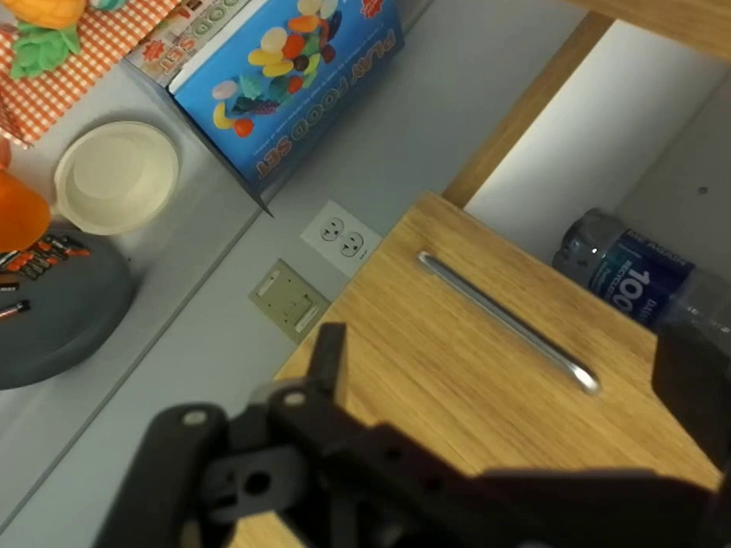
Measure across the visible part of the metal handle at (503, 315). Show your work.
Actual size ≈ 10.5 cm
Opposite edges: (423, 252), (599, 390)
Size in pixels = √((599 - 423)² + (390 - 252)²) = 224 px
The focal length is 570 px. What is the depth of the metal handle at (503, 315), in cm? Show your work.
Depth = focal length × actual size / size in pixels = 570 × 10.5 / 224 = 26.7 cm
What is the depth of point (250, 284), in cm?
81.0
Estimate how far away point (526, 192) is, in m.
0.39
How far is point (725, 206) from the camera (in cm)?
57.8
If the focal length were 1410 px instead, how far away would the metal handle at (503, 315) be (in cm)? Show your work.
Depth = focal length × actual size / size in pixels = 1410 × 10.5 / 224 = 66.1 cm
